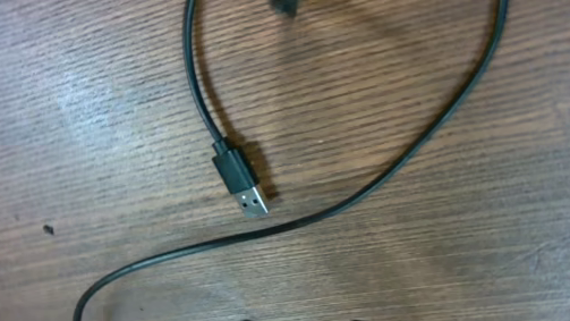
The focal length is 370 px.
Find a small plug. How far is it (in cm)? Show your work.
Position in the image: (235, 169)
Opposite edges: (221, 141), (258, 216)
Apparent size = √((258 − 221)² + (216 − 141)²) = 84 px
Real size ≈ 3.5 cm
Distance = focal length × real size / apparent size = 370 × 3.5 / 84 = 15.4 cm
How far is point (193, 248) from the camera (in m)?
0.168
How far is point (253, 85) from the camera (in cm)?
14.3
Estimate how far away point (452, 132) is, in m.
0.140
